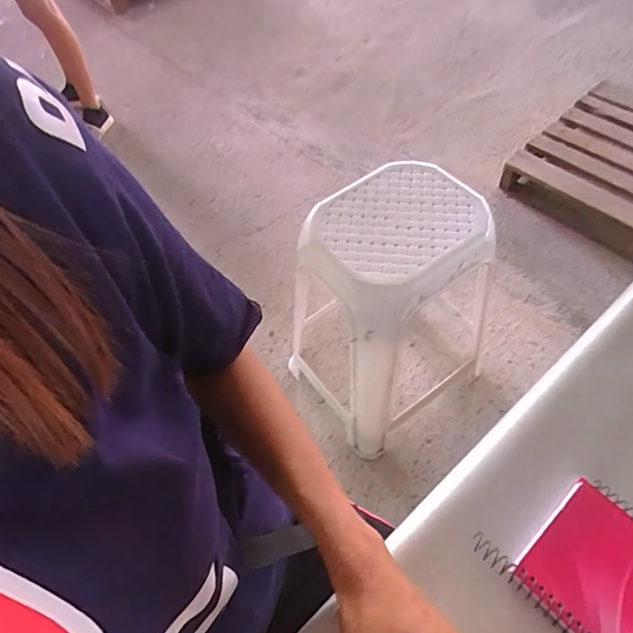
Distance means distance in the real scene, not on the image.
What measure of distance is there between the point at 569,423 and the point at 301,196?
1205mm

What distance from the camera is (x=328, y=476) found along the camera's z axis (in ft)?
1.05

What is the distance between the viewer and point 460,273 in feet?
2.55

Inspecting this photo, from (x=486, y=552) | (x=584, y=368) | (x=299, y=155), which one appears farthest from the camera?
(x=299, y=155)

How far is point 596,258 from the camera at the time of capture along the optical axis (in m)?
1.28

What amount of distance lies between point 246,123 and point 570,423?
5.142ft

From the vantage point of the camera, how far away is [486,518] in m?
0.32

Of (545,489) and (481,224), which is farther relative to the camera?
(481,224)

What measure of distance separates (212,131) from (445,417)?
1.34 meters

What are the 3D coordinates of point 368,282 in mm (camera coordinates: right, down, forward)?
(83, -54, 734)

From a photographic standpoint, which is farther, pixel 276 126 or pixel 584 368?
pixel 276 126

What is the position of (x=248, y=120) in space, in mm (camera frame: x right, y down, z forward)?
(-242, -697, 1627)

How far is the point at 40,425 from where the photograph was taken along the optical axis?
0.16 m

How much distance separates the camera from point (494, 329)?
124.7 centimetres

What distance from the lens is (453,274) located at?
2.529 ft

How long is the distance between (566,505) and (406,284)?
0.45 m

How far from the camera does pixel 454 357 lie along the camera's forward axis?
3.983 ft

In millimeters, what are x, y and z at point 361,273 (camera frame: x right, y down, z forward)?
(73, -69, 742)

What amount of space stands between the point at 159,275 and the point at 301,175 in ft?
4.70

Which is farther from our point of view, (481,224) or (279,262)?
(279,262)

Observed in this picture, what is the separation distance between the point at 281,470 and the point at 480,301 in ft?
3.72

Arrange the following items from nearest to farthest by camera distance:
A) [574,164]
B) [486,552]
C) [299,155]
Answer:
1. [486,552]
2. [574,164]
3. [299,155]

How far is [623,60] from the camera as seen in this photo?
4.860 ft
